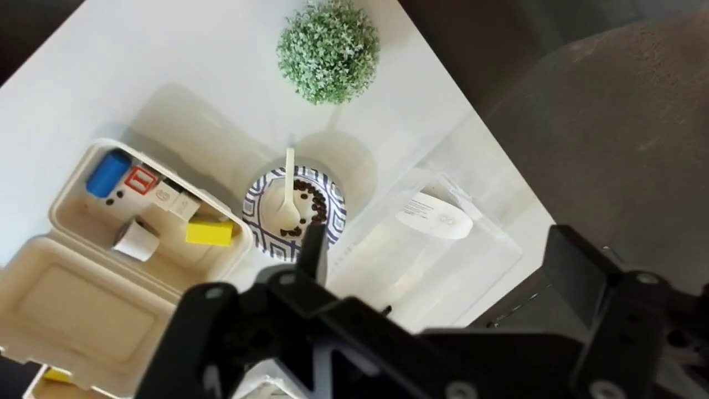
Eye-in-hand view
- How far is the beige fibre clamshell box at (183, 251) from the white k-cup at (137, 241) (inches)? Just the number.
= 2.9
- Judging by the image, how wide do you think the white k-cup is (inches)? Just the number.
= 2.1
